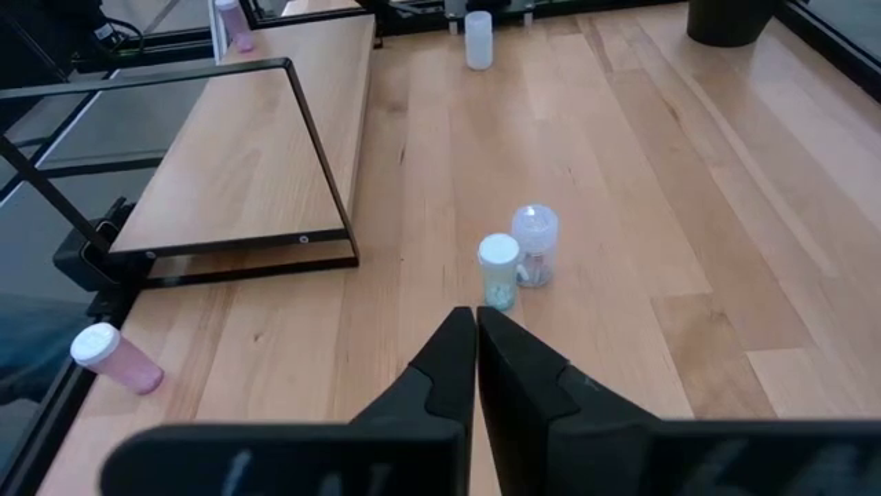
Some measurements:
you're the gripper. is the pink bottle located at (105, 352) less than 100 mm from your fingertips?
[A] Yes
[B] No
B
